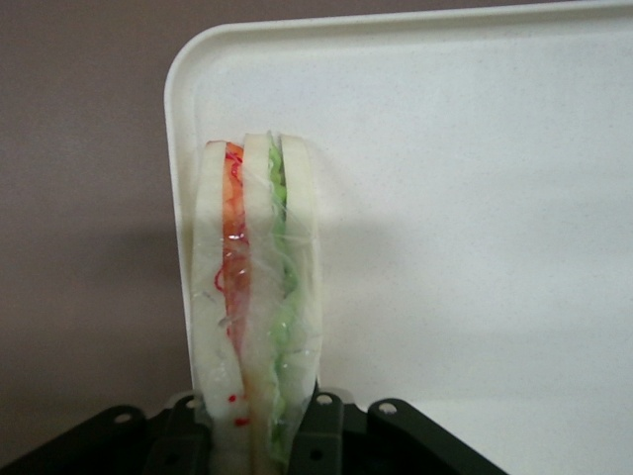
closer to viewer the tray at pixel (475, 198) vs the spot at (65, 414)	the tray at pixel (475, 198)
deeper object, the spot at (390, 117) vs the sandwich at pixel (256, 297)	the spot at (390, 117)
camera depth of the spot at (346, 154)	19cm
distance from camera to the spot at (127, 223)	21cm
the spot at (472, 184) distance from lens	19cm
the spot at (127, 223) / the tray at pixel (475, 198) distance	18cm
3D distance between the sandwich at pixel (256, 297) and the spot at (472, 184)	13cm
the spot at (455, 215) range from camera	19cm
